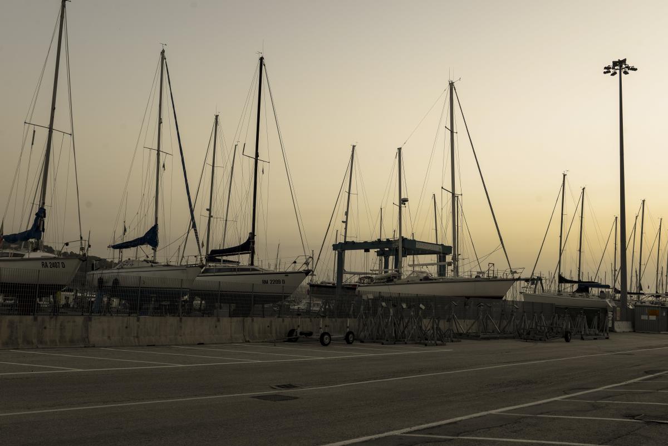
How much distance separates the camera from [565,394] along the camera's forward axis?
12805mm

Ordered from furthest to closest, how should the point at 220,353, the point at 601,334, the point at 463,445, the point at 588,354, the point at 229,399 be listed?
the point at 601,334, the point at 588,354, the point at 220,353, the point at 229,399, the point at 463,445

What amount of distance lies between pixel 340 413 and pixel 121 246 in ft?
94.4

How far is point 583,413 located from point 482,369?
753cm

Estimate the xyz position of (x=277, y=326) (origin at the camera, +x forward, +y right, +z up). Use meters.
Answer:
(26.42, -2.45, -4.46)

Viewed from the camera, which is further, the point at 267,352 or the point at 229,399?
the point at 267,352

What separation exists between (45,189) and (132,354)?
42.9ft

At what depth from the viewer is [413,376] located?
51.2 feet

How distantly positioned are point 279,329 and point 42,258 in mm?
10291

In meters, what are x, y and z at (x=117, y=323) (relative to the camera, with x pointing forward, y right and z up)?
(20.81, -7.39, -3.42)

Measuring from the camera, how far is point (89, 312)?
2055cm

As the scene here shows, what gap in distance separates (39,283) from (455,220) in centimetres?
2555

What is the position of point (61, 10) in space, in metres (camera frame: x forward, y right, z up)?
(31.11, -13.88, 10.84)

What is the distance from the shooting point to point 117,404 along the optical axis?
9953 mm

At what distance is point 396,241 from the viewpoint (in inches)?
1961

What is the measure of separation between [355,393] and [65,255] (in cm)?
1801

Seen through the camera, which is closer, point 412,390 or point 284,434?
point 284,434

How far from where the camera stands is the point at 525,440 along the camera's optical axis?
7.88 meters

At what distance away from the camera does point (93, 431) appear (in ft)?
25.7

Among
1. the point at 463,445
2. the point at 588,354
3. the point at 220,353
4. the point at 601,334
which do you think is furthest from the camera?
the point at 601,334

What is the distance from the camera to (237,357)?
18.8 meters

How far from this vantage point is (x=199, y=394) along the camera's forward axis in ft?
37.3

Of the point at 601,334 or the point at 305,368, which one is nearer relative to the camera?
the point at 305,368
